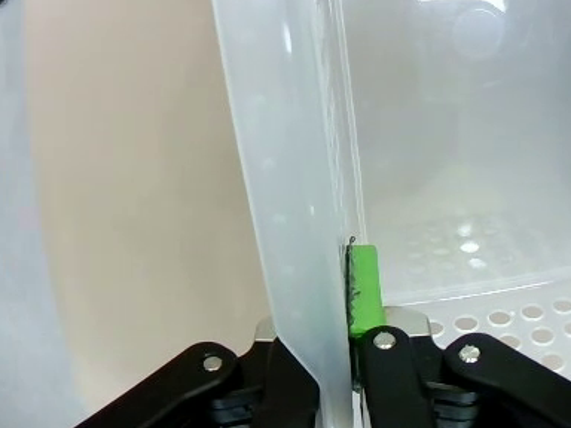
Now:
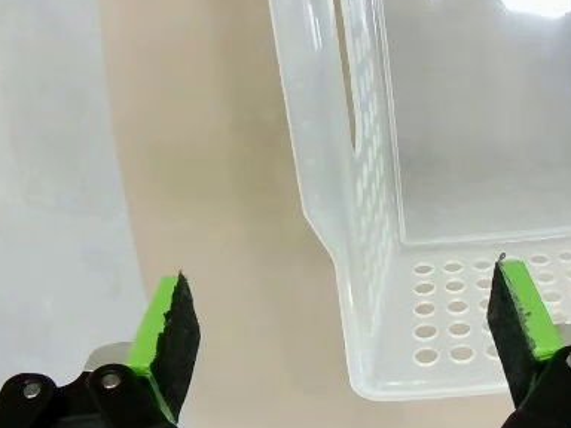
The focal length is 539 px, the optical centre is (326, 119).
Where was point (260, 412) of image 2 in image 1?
[122, 331]
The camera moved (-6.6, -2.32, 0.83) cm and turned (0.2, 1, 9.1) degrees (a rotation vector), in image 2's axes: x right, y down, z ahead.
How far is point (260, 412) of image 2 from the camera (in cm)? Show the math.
In image 1: (122, 331)
Lens distortion: too large to triangulate
Depth ≈ 27.1 cm
